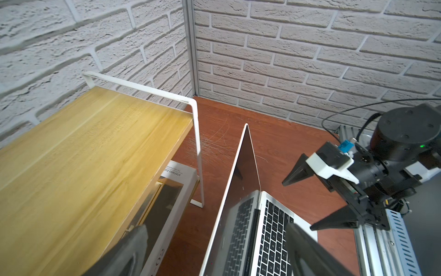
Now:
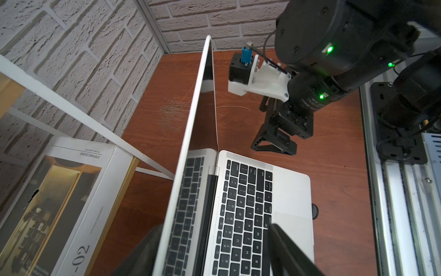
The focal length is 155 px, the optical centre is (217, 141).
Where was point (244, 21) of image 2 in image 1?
[268, 95]
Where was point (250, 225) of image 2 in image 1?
[280, 257]
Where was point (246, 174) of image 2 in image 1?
[277, 215]
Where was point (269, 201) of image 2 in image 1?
hidden
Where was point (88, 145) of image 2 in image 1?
hidden
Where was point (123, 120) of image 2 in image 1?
hidden
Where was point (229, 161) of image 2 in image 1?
[267, 200]
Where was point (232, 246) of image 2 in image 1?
[269, 272]
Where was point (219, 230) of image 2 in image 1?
[260, 256]
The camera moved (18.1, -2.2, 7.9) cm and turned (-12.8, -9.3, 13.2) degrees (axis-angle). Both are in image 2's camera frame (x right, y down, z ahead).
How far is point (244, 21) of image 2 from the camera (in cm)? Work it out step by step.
Match in image 1: (268, 95)
Lens distortion: small, but non-square pixels can throw off triangulation
Depth by eye ≈ 53.6 cm
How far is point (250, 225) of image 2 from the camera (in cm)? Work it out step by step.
Match in image 1: (280, 257)
Lens distortion: small, but non-square pixels can throw off triangulation
Depth by eye ≈ 27.6 cm
